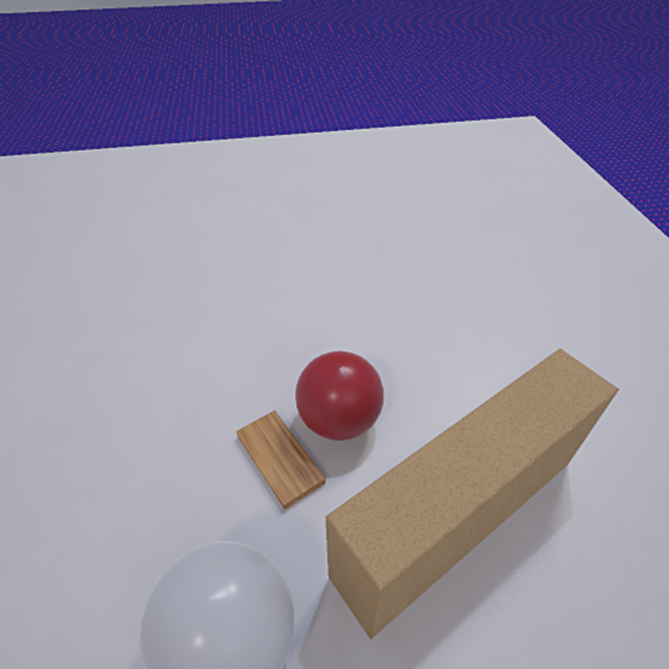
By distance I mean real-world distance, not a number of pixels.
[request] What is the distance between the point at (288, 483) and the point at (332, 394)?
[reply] around 6.1 cm
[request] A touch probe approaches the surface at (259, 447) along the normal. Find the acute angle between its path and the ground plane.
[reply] around 90°
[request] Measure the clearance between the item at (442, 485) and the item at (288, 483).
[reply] around 4.5 cm
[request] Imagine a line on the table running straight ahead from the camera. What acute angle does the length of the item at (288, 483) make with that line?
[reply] around 34°
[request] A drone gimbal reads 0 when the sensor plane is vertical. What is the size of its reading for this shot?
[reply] around 46°
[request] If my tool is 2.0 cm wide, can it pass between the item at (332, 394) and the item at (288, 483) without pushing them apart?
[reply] no
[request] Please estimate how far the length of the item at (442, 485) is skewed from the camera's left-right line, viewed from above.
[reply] around 36°
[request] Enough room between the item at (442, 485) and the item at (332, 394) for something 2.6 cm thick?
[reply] yes
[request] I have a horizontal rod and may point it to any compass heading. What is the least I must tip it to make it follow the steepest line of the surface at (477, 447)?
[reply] around 0°
